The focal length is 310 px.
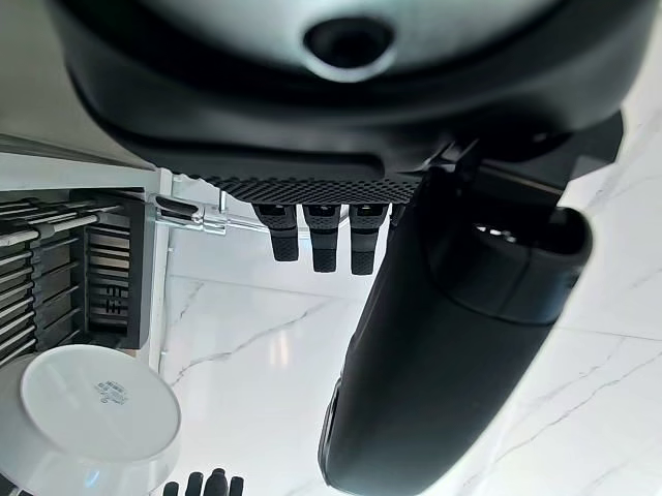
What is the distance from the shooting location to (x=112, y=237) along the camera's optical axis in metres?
0.405

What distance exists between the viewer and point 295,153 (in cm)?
6.2

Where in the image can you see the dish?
[94, 408]

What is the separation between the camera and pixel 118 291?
0.427 meters

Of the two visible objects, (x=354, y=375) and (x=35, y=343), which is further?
(x=35, y=343)

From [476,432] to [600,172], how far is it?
32.64 inches

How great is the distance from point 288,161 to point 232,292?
615 mm

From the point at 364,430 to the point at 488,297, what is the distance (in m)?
0.052

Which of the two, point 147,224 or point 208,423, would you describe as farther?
point 208,423

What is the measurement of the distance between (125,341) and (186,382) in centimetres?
25.5

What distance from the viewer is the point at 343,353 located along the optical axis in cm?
73.2

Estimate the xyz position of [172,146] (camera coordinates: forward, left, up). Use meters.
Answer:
(0.062, 0.034, 0.023)

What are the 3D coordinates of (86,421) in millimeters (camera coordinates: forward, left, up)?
(275, 231, -144)

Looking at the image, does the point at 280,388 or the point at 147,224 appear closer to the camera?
the point at 147,224

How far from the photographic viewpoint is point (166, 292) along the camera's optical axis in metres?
0.576

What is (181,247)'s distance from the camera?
58.7 cm

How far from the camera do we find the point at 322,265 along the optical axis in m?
0.202

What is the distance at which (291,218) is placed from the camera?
0.162 meters
